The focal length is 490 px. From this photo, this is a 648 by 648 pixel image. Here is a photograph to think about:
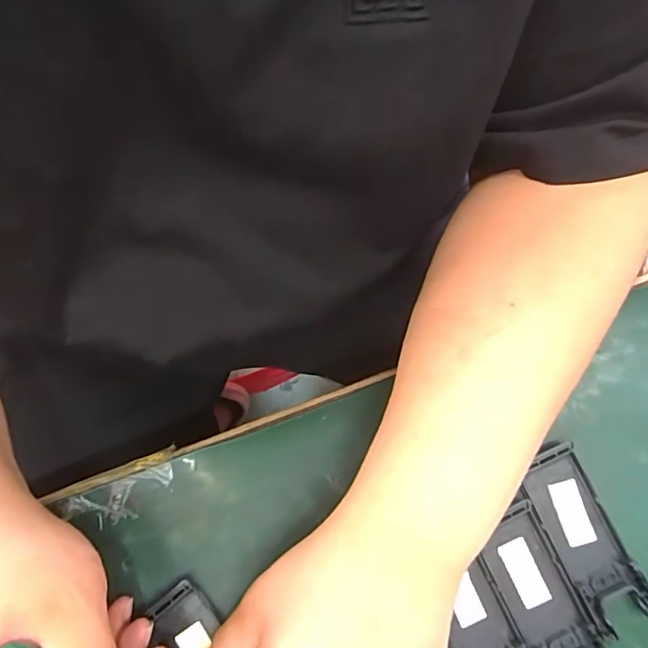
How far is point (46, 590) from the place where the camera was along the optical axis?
0.201 meters

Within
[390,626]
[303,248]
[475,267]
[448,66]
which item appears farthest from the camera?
[303,248]

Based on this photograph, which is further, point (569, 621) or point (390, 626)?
point (569, 621)

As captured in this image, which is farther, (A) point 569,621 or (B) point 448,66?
(A) point 569,621

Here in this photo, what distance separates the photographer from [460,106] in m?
0.235

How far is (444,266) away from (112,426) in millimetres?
322

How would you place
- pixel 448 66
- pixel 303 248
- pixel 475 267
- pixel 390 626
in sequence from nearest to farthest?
pixel 390 626
pixel 448 66
pixel 475 267
pixel 303 248

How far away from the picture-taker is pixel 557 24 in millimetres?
224

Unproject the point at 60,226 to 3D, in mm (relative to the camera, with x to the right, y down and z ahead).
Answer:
(-136, -50, 245)

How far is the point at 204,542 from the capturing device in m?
0.276

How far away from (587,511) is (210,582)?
222 mm

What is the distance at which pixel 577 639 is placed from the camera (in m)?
0.275

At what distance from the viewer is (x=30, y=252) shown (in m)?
0.245

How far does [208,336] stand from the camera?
30.4 cm

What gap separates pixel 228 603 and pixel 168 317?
0.168 metres

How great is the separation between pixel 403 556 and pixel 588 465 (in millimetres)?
151

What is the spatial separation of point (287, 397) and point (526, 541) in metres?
0.771

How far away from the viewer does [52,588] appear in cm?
20.2

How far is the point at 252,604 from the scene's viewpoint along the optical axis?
0.229 meters

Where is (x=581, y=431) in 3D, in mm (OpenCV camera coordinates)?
(154, 65, 302)

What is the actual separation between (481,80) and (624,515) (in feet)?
0.823

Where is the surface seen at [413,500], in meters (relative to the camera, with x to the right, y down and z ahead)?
(0.039, 0.078, 0.215)
